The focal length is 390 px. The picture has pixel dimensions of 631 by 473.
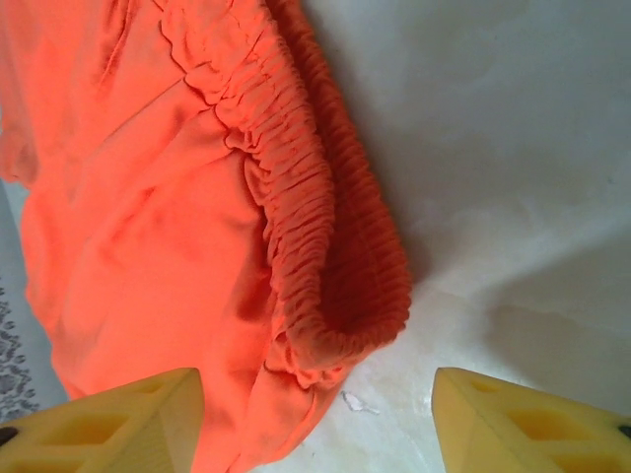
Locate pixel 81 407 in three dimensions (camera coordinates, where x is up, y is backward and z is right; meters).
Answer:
(-0.031, -0.071, -0.043)

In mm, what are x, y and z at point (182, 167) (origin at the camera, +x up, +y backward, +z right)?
(27, -144, -49)

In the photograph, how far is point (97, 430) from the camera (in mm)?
72

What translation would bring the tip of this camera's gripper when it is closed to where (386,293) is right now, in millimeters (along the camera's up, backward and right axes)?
(22, -8, 18)

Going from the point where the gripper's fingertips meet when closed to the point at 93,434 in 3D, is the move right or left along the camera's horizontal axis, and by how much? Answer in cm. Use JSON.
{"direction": "left", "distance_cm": 4.2}

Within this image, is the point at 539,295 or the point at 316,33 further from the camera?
the point at 316,33

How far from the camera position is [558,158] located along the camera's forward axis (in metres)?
0.079

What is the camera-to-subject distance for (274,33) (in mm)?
105

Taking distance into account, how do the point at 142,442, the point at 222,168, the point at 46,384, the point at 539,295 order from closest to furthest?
1. the point at 142,442
2. the point at 539,295
3. the point at 222,168
4. the point at 46,384

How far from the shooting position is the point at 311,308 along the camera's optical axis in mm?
96

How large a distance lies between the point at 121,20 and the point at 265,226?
0.361 ft

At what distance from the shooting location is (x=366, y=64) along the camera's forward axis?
0.106 metres

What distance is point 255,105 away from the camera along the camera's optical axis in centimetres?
11.2

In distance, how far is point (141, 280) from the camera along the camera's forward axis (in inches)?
7.38

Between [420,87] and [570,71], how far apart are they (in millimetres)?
32

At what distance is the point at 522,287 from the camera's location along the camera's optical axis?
3.52 inches

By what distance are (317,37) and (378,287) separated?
2.99 inches

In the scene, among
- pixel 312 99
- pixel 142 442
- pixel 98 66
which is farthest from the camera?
pixel 98 66

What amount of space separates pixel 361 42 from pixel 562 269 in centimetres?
7.6

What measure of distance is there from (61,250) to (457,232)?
33.7 centimetres

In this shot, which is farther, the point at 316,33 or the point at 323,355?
the point at 316,33

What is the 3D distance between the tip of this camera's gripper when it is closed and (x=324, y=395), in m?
0.028

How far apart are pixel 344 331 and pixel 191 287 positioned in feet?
0.272

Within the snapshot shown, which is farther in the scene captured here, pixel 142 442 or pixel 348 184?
pixel 348 184

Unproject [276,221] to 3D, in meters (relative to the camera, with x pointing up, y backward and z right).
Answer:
(0.006, -0.110, -0.011)

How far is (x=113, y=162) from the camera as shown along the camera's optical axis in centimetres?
17.5

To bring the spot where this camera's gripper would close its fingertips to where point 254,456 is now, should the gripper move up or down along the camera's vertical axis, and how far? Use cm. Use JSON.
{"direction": "down", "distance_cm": 4.1}
